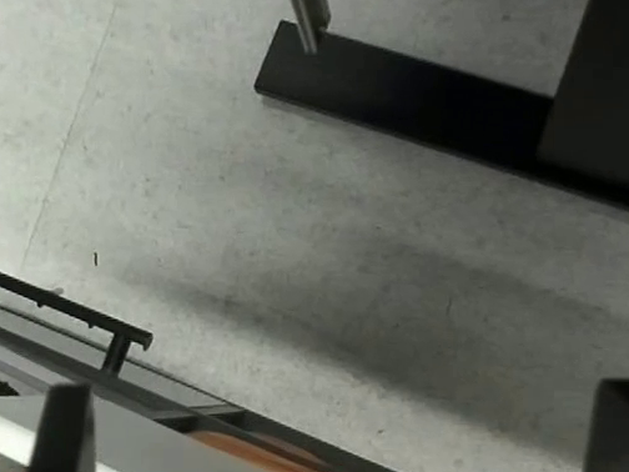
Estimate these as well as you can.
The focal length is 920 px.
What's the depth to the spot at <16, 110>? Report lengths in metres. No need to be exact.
0.95 m
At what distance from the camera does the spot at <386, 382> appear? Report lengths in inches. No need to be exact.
34 in
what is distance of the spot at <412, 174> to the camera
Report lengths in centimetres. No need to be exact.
88 cm
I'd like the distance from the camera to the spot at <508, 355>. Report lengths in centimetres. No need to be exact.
85 cm
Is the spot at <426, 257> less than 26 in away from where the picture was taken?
no
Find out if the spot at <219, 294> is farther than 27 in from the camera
yes
